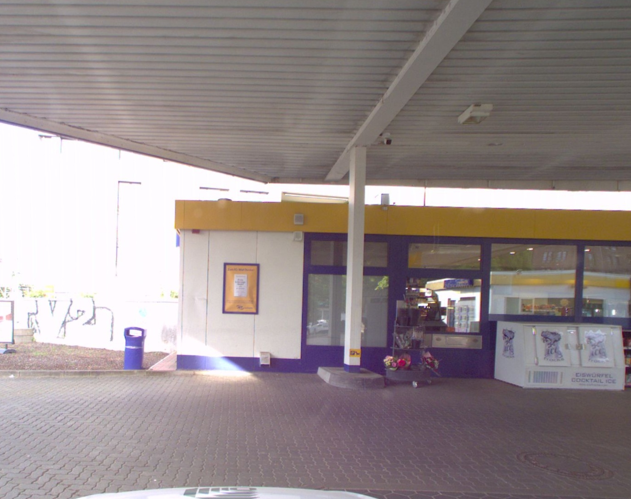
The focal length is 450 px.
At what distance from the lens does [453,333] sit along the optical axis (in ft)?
32.6

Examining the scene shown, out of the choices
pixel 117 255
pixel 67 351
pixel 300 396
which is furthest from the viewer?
pixel 117 255

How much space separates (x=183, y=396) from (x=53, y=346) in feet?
34.5

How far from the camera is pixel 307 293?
9571mm

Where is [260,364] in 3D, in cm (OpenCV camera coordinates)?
(-116, 235, 911)

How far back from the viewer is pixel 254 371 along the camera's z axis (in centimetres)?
906

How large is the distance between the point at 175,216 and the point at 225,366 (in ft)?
10.7

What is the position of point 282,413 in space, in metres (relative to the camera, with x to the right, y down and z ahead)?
(-0.47, 2.26, 6.09)

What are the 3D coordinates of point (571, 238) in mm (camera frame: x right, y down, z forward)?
(5029, -128, 10658)

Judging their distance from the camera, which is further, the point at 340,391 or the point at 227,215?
the point at 227,215

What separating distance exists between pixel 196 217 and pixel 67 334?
396 inches

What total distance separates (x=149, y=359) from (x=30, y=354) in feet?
11.7

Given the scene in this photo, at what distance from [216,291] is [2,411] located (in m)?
4.64

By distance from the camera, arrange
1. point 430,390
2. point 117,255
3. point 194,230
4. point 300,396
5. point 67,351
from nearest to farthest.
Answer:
point 300,396, point 430,390, point 194,230, point 67,351, point 117,255

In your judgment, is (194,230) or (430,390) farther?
(194,230)

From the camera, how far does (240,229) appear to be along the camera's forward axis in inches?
366

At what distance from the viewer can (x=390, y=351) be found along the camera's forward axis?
9.63 m

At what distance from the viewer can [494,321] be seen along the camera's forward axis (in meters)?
10.2

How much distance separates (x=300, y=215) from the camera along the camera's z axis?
949 centimetres

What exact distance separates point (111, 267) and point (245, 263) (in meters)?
31.8

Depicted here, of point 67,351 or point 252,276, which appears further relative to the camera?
point 67,351

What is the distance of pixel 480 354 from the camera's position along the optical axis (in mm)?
10043

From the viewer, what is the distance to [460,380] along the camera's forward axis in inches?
373
